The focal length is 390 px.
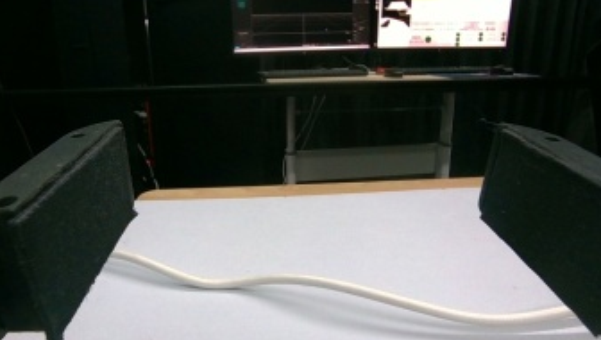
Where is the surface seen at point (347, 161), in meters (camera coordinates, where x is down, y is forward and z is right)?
(-0.043, 2.059, 0.245)

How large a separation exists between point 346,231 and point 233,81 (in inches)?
68.00

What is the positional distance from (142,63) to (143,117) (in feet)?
1.030

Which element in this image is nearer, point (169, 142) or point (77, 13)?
point (77, 13)

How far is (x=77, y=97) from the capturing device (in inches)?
43.59

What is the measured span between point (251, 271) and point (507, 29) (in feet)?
6.499

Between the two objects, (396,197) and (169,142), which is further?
(169,142)

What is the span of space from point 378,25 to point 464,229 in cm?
161.4

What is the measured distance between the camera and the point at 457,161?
2550 millimetres

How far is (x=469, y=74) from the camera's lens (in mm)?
1585

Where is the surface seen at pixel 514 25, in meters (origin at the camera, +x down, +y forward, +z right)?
(-0.892, 2.438, 1.319)

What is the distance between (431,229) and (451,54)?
2.068 meters

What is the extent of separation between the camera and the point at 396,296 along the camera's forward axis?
0.254 metres

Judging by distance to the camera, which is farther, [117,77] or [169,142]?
[169,142]

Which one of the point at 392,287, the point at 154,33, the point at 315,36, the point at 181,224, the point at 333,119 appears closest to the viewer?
the point at 392,287

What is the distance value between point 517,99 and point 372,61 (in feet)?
3.579

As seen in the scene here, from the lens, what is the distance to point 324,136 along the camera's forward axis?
237.1cm

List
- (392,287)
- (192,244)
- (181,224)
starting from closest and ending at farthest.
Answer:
(392,287) < (192,244) < (181,224)

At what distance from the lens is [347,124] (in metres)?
2.371

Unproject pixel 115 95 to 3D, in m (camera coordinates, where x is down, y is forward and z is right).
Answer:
(-0.217, 1.098, -0.542)

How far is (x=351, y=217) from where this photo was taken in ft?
1.404

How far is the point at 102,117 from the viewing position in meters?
1.412

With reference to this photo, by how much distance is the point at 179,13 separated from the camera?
1.984 meters
